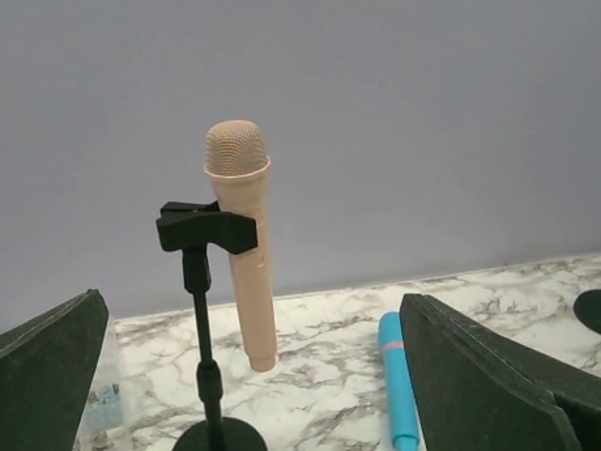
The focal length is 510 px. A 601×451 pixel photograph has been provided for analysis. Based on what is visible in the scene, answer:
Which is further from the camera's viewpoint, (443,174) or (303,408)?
(443,174)

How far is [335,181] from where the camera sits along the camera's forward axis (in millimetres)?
748

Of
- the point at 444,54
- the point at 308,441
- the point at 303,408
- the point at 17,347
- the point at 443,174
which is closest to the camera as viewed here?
the point at 17,347

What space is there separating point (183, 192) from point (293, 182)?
0.15 metres

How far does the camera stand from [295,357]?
69.9 cm

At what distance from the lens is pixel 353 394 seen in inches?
25.36

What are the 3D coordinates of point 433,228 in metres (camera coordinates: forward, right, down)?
(0.831, 0.212, 0.005)

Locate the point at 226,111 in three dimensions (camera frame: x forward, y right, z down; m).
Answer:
(0.662, -0.096, -0.146)

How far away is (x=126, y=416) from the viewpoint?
60.5 centimetres

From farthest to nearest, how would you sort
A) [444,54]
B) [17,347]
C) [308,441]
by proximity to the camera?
[444,54] → [308,441] → [17,347]

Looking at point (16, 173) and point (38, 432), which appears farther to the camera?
point (16, 173)

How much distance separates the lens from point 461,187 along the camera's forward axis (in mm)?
805

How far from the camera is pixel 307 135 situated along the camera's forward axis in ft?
2.31

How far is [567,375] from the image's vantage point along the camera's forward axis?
0.281ft

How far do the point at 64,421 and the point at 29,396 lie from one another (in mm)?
20

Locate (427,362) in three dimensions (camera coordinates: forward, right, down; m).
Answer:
(0.124, 0.031, 0.033)

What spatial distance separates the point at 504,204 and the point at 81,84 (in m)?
0.65

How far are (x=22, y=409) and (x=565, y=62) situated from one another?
81.9 cm

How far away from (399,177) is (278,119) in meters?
0.21

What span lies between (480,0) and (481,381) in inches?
27.08

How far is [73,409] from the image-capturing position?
12.4 cm

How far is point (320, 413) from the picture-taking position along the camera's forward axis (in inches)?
24.25

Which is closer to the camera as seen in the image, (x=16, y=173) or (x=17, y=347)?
(x=17, y=347)
